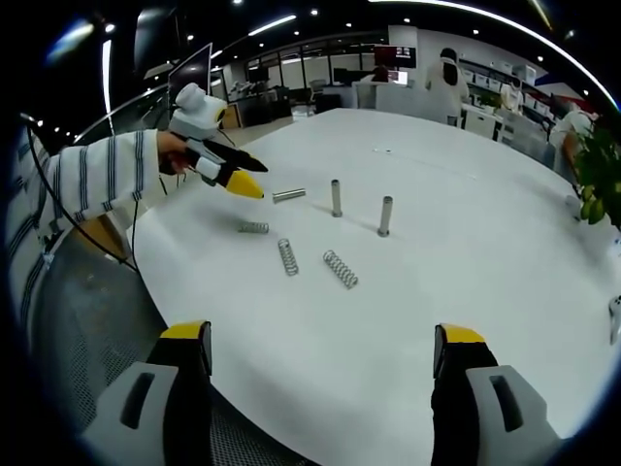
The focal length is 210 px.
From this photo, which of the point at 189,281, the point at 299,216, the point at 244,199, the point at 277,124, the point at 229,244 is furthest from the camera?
the point at 277,124

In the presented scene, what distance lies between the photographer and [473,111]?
1.704 m

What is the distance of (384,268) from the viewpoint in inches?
9.33

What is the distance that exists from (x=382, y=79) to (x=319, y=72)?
3882 millimetres

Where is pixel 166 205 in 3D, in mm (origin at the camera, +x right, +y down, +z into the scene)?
(-397, -83, 425)

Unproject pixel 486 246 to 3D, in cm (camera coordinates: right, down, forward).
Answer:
(25.7, 1.4, 23.8)

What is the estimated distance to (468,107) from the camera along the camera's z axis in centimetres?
179.5

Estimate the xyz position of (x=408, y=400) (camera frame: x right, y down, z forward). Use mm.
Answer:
(80, 146, 127)

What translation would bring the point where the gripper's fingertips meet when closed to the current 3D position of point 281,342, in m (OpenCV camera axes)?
(-0.041, 0.043, 0.059)

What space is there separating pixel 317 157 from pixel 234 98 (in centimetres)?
543.2

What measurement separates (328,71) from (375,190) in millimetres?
5733

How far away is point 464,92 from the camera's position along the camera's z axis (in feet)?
4.890

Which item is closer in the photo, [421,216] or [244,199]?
[421,216]

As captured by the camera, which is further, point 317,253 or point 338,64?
point 338,64

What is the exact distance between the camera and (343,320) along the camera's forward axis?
0.196 meters

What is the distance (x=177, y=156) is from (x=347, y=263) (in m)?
0.285

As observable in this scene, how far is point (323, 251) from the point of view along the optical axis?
266 millimetres

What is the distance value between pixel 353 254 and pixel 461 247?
16.1cm

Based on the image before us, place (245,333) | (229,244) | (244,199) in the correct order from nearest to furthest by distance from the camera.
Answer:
(245,333) → (229,244) → (244,199)

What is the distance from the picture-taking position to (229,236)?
0.306 m

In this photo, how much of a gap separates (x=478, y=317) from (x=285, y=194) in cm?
35.2

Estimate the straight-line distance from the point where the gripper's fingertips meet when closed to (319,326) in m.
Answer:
0.074

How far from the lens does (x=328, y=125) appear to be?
2.396ft

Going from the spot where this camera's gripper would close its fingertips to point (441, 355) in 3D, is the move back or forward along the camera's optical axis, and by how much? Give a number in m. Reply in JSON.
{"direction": "back", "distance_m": 0.067}

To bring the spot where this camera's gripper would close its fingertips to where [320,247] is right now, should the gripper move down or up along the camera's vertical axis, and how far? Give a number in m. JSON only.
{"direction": "up", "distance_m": 0.048}

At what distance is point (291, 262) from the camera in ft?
0.833

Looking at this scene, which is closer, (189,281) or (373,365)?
(373,365)
